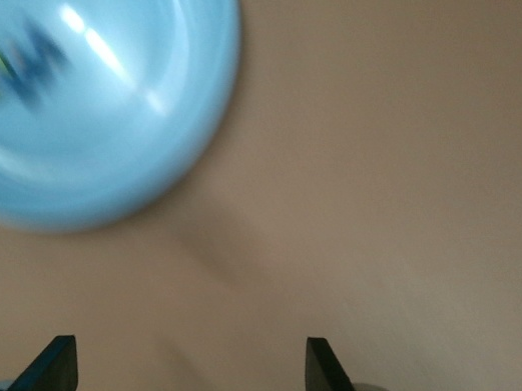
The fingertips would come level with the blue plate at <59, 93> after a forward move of 2in.
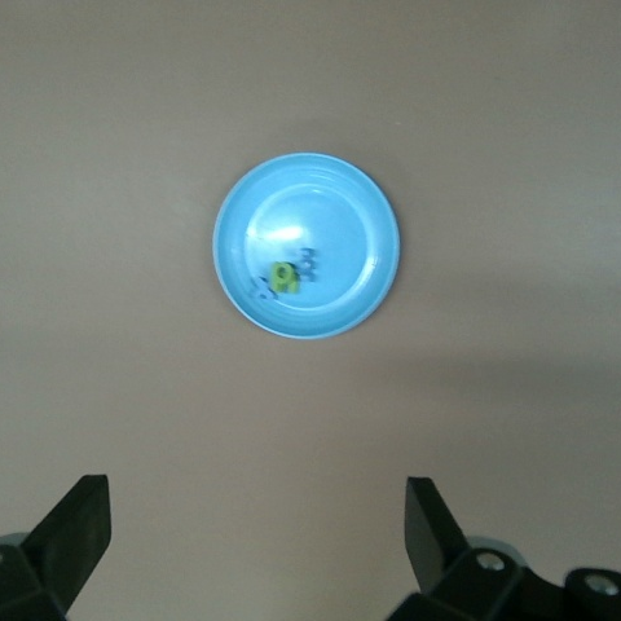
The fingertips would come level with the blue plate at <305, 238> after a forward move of 16in.
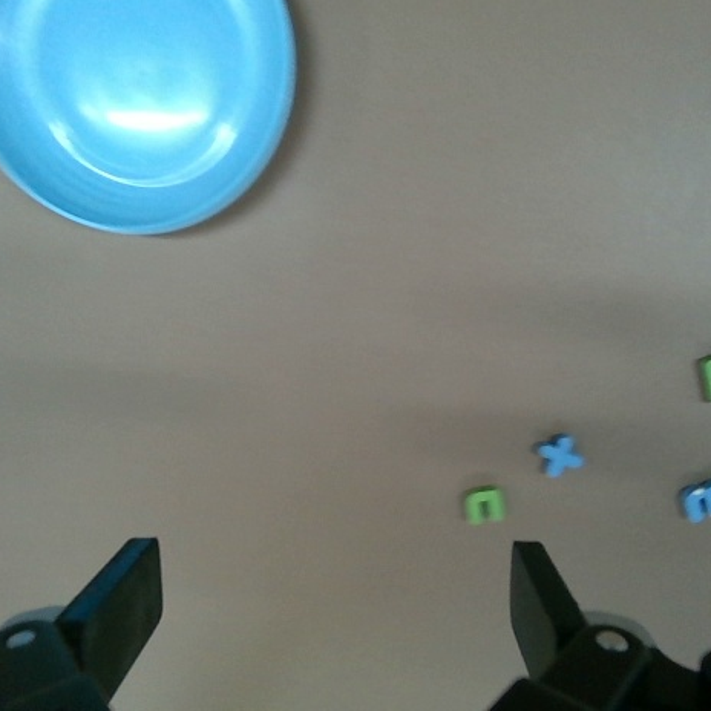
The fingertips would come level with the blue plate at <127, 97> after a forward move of 9in.
